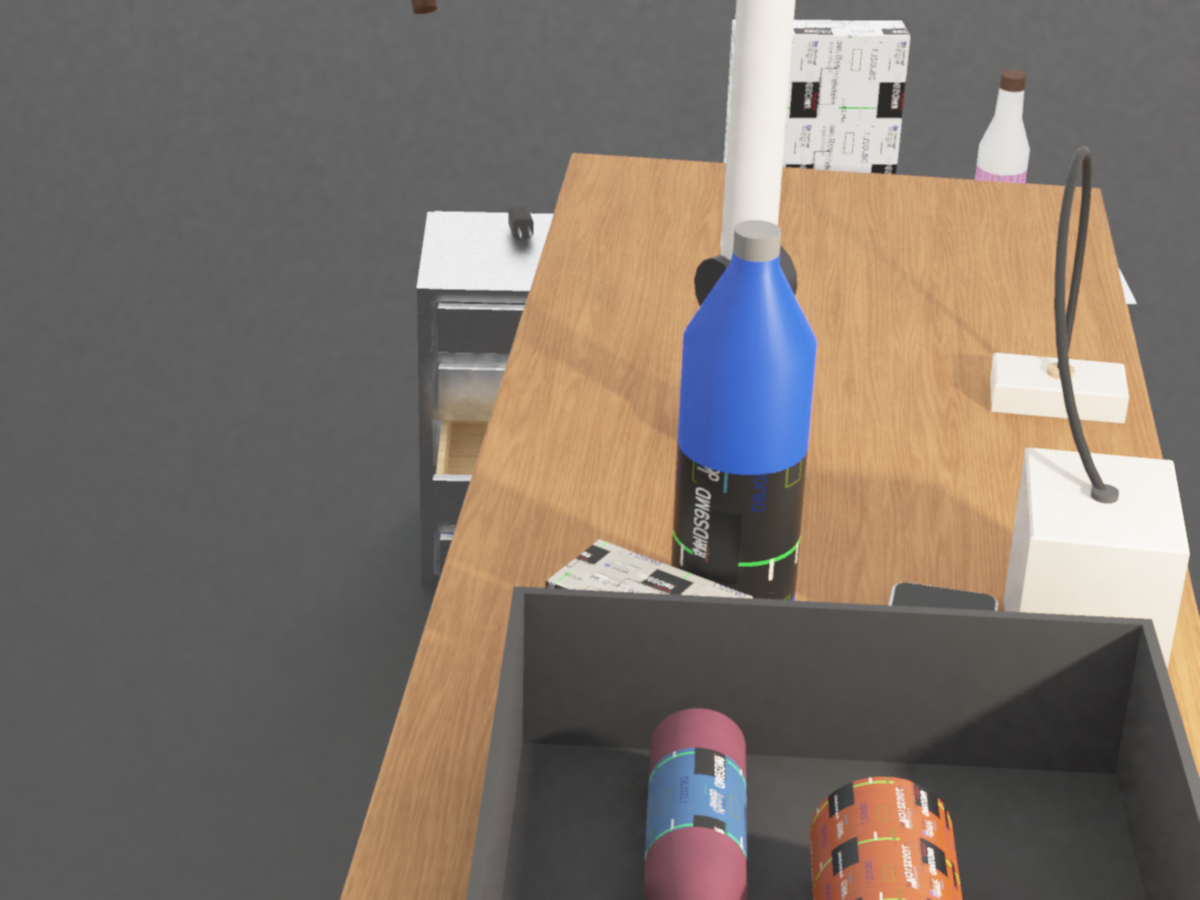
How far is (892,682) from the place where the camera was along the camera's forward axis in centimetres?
140.3

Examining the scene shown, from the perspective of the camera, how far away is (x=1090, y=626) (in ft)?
4.509

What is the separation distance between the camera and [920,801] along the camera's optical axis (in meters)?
1.274

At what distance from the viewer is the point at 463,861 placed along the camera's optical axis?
1.342 meters

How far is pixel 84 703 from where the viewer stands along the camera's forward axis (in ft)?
8.413

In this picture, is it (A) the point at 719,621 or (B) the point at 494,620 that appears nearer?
(A) the point at 719,621

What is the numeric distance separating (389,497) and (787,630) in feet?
5.406

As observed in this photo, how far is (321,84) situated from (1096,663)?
3.183 m

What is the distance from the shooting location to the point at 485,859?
3.814 ft

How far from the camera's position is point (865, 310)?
79.51 inches

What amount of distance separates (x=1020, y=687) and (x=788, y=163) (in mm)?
1345

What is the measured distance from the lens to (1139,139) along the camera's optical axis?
420.2 centimetres

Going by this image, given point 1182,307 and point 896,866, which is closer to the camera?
point 896,866

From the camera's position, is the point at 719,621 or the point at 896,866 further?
the point at 719,621

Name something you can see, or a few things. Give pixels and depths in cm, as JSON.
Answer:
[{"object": "bottle", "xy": [744, 425], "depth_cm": 143.0}]

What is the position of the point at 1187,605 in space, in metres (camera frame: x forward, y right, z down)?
(1.610, 0.429, 0.113)

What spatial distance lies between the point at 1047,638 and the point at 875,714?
12.1 centimetres

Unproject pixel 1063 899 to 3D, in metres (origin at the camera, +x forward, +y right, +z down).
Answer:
(1.323, 0.278, 0.270)
